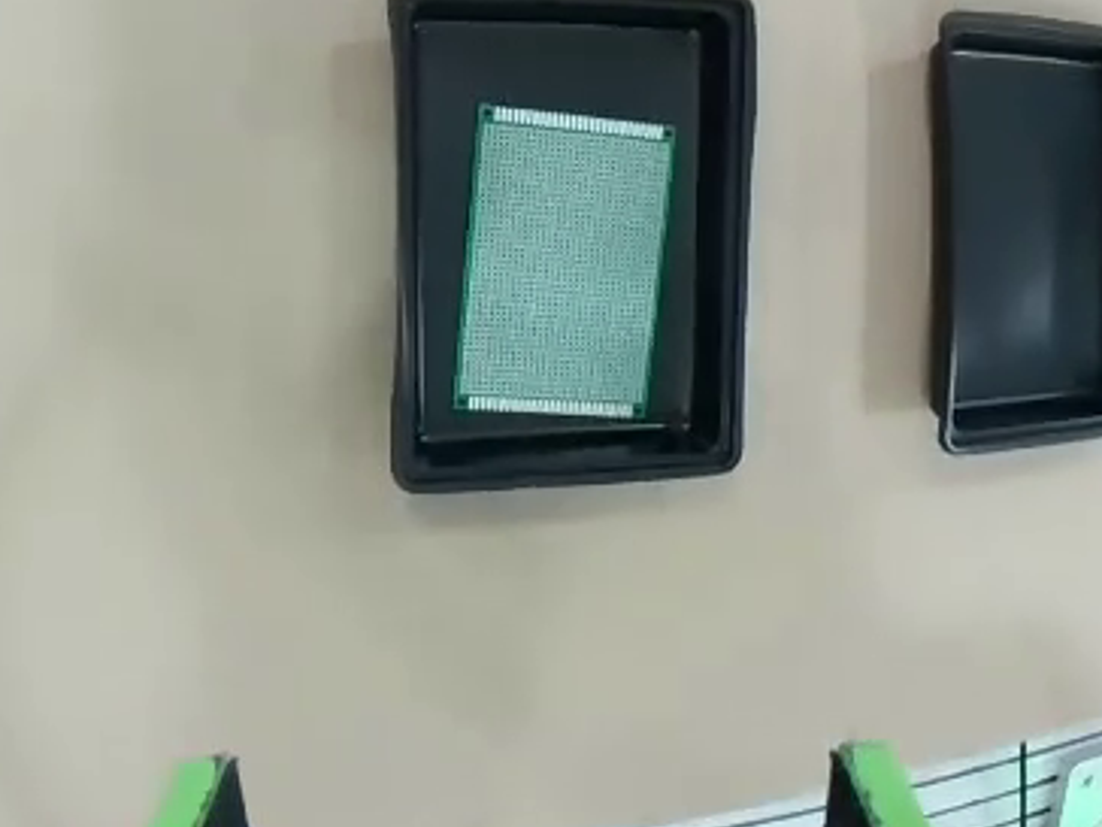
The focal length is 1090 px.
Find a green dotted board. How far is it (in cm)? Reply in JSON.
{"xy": [573, 189], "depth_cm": 42.2}
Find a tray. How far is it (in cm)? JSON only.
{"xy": [1052, 107], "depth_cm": 45.7}
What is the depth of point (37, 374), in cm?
39.5
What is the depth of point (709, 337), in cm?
43.3
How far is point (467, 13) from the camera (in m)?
0.390
